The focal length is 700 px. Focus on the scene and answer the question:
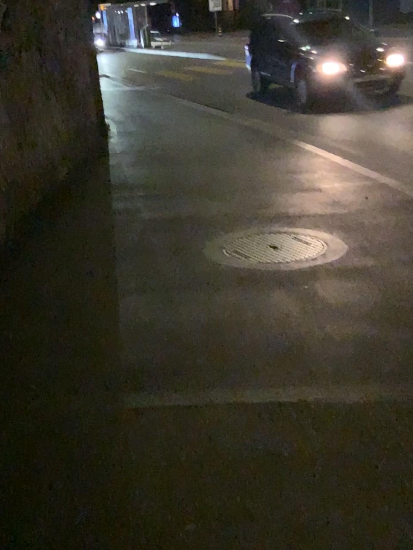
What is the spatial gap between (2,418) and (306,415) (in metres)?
1.24

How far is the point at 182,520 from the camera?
7.12 ft

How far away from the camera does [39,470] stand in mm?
2453

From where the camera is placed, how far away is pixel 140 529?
2132 millimetres

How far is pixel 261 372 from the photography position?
10.3 ft

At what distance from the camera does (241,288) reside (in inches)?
162

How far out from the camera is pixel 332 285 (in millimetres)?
4107

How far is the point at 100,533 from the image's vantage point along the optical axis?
2128 millimetres

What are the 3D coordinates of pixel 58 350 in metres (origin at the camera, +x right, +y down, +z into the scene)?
(-0.74, 0.38, 3.46)

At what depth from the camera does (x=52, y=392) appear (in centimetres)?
303

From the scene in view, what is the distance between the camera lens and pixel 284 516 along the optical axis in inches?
85.4

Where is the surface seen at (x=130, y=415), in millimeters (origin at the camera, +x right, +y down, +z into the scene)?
(-311, 576, 2825)

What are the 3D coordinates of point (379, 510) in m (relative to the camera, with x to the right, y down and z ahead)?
(0.55, 0.75, 2.18)

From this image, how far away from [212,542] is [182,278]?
2418 millimetres
